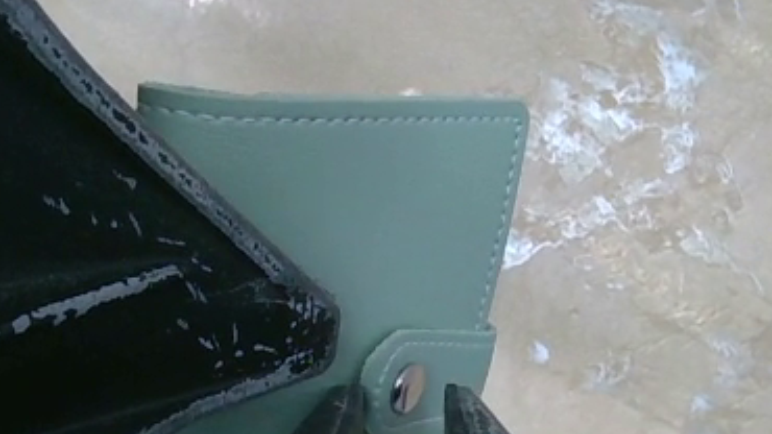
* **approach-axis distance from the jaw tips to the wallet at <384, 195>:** 2 centimetres
